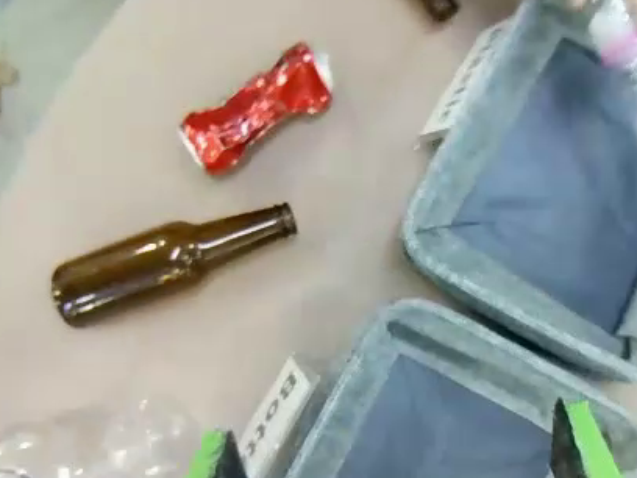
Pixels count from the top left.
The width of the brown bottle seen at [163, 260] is 4.7 centimeters.
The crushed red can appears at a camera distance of 40.0 centimeters.
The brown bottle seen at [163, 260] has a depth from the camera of 39.0 centimeters.
